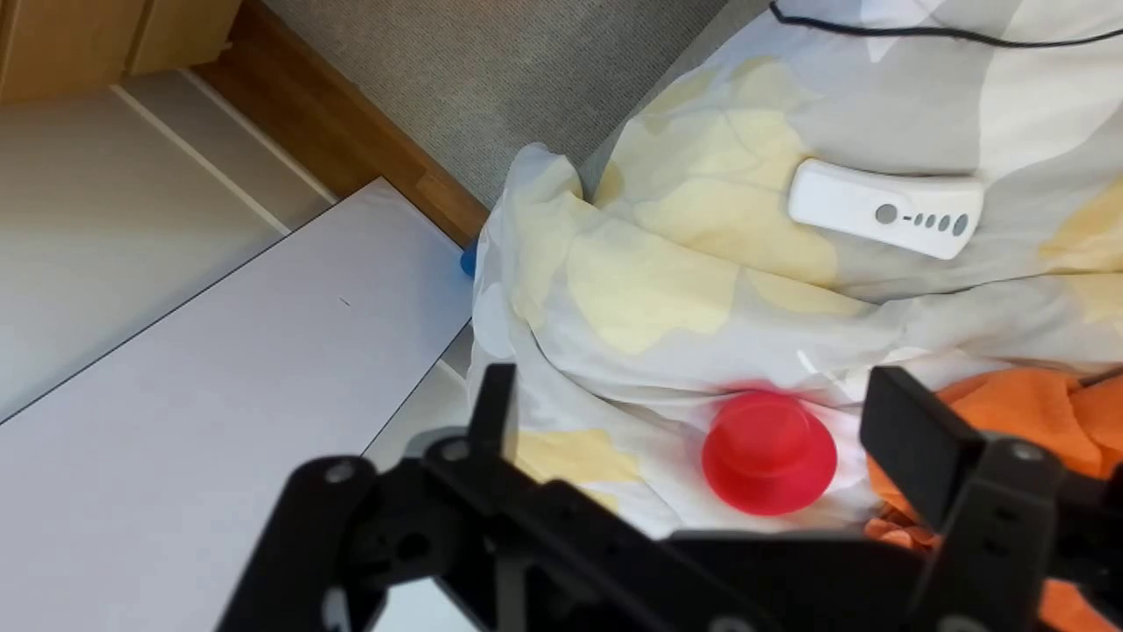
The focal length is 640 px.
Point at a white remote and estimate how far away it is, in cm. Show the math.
Position in the image: (914, 213)
Edge pixels: (880, 242), (888, 175)
Size in pixels = √((888 − 880)² + (242 − 175)²) = 67 px
Actual size ≈ 5.0 cm
Distance = focal length × actual size / size in pixels = 640 × 5.0 / 67 = 47.8 cm
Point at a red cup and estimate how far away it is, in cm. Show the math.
Position in the image: (769, 457)
Edge pixels: (711, 429), (829, 482)
Size in pixels = √((829 − 711)² + (482 − 429)²) = 129 px
Actual size ≈ 11.5 cm
Distance = focal length × actual size / size in pixels = 640 × 11.5 / 129 = 57.1 cm
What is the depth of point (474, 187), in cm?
140.9
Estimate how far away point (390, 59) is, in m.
1.318
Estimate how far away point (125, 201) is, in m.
1.091
